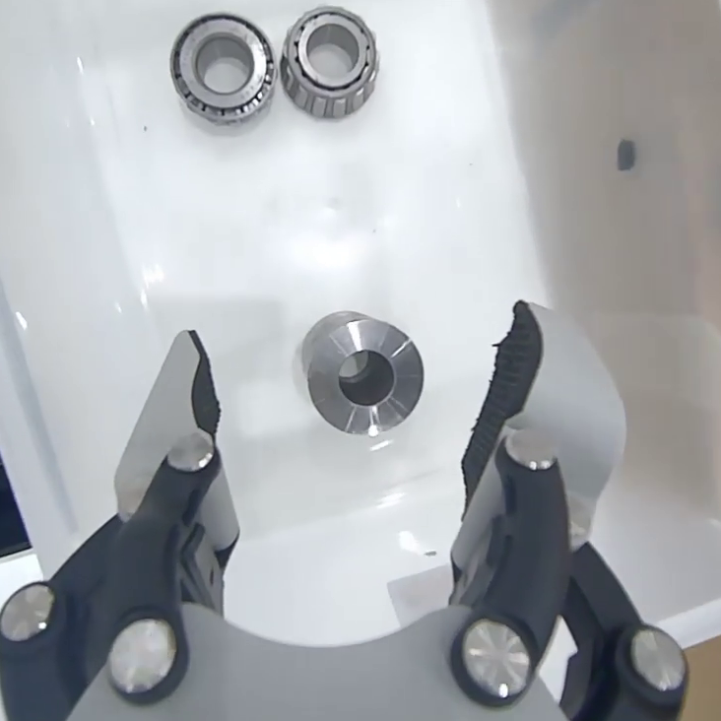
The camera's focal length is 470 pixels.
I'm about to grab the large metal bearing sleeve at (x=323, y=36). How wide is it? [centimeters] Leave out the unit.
4

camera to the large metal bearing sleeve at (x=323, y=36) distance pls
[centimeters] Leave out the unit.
18

